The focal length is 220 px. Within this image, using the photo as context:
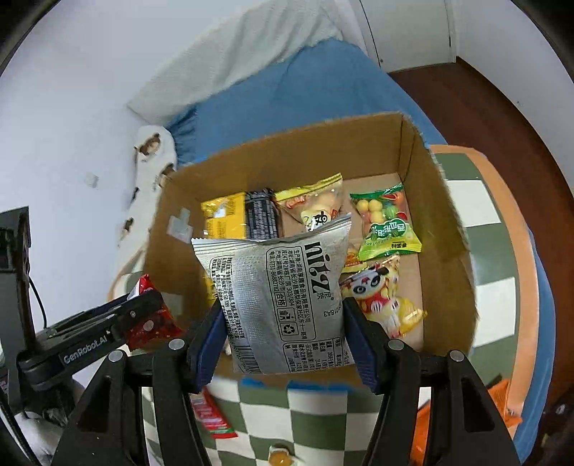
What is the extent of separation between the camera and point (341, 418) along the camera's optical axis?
0.208 m

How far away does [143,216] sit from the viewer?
97.8 centimetres

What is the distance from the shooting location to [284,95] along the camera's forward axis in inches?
35.66

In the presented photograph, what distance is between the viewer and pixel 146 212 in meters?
0.985

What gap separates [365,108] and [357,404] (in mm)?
876

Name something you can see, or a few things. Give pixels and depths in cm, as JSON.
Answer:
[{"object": "silver snack bag", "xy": [280, 298], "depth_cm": 10.0}, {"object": "panda packet", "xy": [377, 290], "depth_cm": 20.0}, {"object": "green candy bag", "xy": [386, 226], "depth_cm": 22.4}]

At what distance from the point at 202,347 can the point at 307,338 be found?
5.1 cm

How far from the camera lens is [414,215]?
23.0cm

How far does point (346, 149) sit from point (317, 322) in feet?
0.703

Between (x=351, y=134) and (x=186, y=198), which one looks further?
(x=186, y=198)

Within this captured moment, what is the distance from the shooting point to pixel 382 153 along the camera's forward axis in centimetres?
24.2

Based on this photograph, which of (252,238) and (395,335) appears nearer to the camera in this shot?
(395,335)

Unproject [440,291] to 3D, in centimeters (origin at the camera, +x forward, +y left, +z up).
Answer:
(16.7, -14.6, -4.7)

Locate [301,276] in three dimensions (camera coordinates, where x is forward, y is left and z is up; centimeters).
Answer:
(9.9, -0.8, -1.6)

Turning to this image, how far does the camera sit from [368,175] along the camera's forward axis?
284 mm

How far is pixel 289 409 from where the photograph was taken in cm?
23.5

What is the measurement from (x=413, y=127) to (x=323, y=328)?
0.678 ft

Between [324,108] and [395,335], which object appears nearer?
[395,335]
